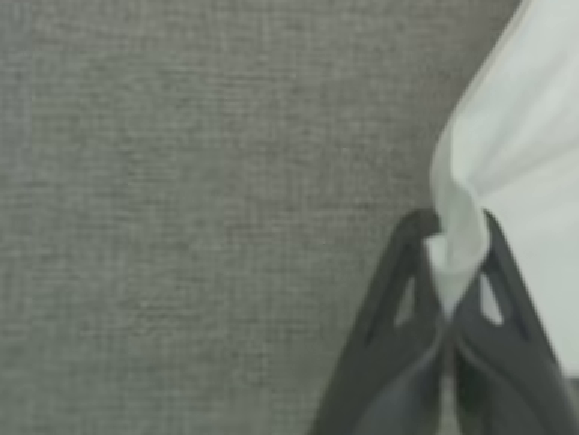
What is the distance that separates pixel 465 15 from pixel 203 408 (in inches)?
3.89

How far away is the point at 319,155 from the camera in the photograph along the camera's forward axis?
0.151 meters

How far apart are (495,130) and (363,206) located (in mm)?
34

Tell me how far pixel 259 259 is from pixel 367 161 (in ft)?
0.097

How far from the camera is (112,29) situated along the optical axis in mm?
157

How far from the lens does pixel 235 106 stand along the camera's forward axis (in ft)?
0.504

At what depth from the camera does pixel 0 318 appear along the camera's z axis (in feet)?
0.474

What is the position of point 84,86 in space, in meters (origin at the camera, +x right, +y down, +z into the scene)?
(-0.040, -0.027, 0.154)

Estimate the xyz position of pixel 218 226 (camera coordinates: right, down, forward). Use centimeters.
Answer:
(-1.3, 0.1, 14.8)

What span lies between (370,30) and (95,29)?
57 mm

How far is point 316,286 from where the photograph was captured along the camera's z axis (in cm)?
14.6

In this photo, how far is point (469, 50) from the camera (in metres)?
0.157

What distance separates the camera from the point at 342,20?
158 millimetres

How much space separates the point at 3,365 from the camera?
143mm

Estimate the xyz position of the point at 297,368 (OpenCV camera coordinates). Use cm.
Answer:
(0.2, 2.8, 14.3)

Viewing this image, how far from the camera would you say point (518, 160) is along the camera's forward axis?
0.129 m
